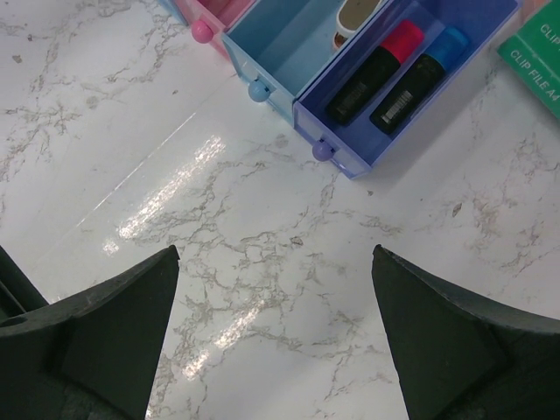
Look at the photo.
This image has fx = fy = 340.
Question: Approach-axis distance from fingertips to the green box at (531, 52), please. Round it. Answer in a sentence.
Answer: Moving straight along its axis, the tool tip reaches the level of the green box at (531, 52) after 0.19 metres.

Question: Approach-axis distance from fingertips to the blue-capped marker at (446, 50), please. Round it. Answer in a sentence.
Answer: Moving straight along its axis, the tool tip reaches the level of the blue-capped marker at (446, 50) after 0.22 metres.

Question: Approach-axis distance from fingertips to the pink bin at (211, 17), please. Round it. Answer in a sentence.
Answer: Moving straight along its axis, the tool tip reaches the level of the pink bin at (211, 17) after 0.19 metres.

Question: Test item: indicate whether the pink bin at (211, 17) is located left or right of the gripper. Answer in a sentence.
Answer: Measured against the claw, the pink bin at (211, 17) lies left.

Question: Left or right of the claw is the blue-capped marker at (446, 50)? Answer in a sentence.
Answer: To bring the tool in line with the blue-capped marker at (446, 50), nudge it right.

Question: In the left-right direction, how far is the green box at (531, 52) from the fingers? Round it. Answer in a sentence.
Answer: Centering the tool tip on the green box at (531, 52) calls for a sideways translation of 0.20 metres right.

